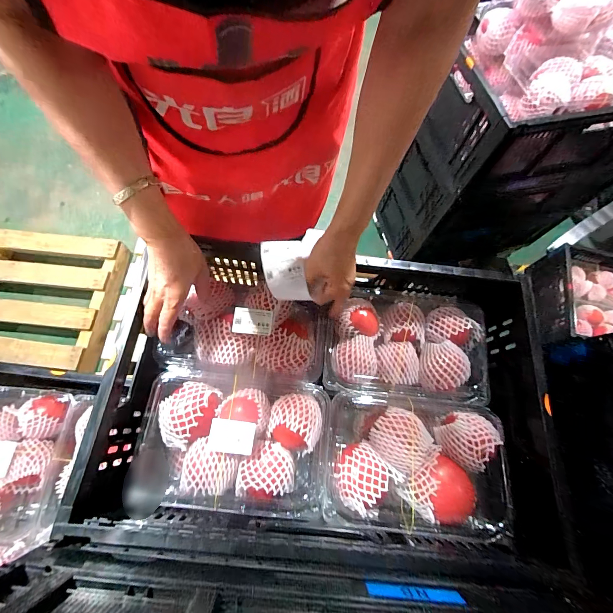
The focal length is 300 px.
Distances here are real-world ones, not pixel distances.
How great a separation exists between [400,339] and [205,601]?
0.411 m

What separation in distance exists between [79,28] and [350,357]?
445 mm

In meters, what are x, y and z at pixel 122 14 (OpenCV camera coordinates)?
(-0.110, -0.175, 0.182)

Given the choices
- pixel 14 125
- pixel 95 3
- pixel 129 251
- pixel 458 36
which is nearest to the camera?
pixel 95 3

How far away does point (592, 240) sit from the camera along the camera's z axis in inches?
59.06

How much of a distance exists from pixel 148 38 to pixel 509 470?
0.620 m

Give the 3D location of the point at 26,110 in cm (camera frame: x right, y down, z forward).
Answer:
(-135.5, -94.9, 147.5)

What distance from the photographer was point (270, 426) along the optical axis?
45.0cm

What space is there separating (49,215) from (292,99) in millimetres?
1450

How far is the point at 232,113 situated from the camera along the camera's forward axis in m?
0.356

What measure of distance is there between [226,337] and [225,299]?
2.67 inches

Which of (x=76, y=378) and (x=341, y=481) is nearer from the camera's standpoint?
(x=341, y=481)

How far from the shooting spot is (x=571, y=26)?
0.641m

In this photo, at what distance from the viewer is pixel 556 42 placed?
26.41 inches

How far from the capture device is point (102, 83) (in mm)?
293

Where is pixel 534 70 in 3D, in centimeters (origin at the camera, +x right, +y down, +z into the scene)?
(51.6, -53.5, 69.0)

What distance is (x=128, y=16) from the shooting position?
18.4 centimetres

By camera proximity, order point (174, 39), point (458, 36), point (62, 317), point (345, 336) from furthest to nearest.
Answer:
point (62, 317), point (345, 336), point (458, 36), point (174, 39)

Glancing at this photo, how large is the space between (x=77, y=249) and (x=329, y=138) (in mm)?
1156

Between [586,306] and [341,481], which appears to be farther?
[586,306]

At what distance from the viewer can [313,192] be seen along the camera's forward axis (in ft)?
1.887

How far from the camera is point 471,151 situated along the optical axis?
72.0cm

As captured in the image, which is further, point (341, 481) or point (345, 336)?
point (345, 336)
